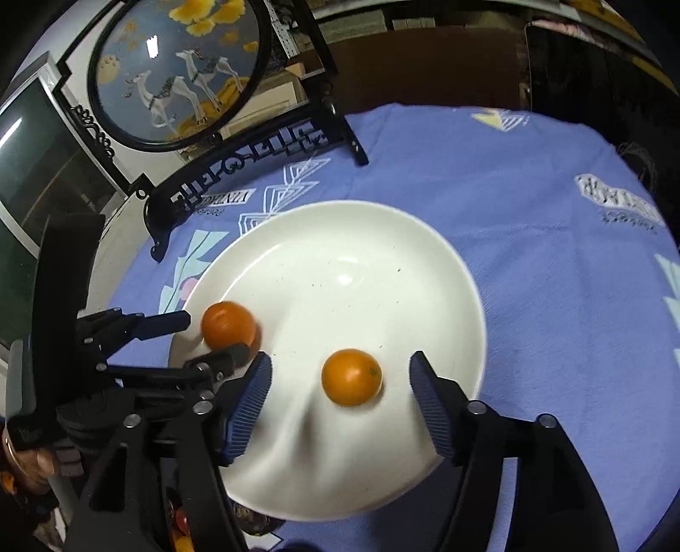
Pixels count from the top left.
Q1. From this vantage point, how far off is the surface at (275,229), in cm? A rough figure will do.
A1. 25 cm

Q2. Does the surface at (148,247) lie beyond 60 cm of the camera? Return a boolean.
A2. False

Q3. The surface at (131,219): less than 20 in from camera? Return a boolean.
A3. False

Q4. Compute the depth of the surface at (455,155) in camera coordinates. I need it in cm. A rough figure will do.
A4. 27 cm

